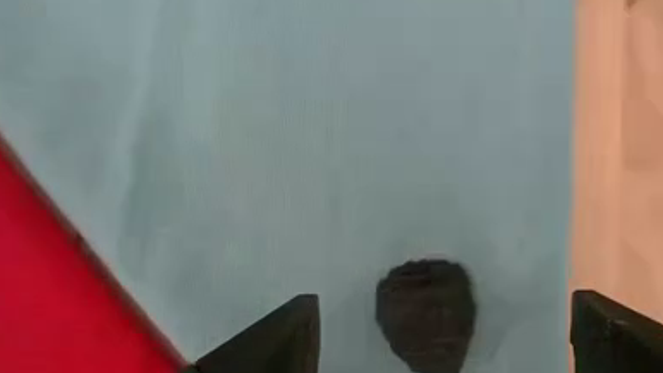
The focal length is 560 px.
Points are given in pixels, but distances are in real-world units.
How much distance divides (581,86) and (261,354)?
106 millimetres

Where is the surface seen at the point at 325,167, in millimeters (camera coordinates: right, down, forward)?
(-1, -4, 139)

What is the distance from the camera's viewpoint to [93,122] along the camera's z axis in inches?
5.70

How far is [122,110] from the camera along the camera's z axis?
5.72 inches

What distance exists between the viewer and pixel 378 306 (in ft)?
0.424

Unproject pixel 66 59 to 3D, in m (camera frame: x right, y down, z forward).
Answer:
(-0.067, -0.032, 0.149)

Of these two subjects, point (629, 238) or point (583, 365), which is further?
point (629, 238)

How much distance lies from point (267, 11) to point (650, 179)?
107 millimetres

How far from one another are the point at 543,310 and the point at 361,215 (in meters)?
0.049

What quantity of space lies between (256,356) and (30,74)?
0.106m

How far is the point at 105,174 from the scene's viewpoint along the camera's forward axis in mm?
141

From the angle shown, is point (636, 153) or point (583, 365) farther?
point (636, 153)

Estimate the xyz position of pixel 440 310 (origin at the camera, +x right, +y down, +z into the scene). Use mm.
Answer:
(25, 28, 125)

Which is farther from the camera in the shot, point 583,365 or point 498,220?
point 498,220

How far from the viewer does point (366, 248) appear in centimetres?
13.3

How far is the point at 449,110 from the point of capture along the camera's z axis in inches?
5.49

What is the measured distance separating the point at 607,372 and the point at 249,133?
0.317 feet

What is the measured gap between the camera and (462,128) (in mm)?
138

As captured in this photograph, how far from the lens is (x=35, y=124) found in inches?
5.71

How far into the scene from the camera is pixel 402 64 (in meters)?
0.143

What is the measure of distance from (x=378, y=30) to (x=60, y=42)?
8.1 centimetres
